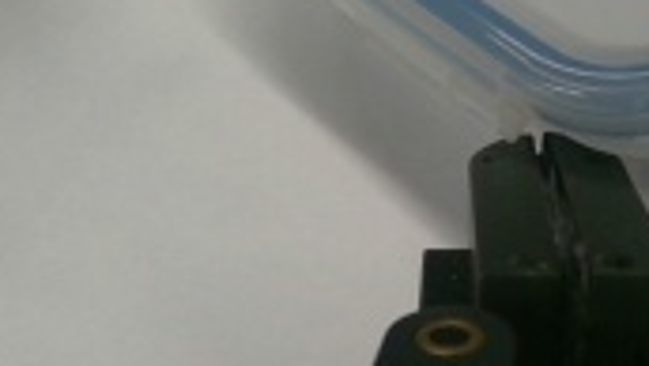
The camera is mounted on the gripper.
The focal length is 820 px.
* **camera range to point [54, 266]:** 0.183 metres
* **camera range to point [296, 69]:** 0.173 metres
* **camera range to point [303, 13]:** 0.179 metres
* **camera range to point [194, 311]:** 0.159 metres
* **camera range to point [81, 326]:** 0.171 metres
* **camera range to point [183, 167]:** 0.177 metres
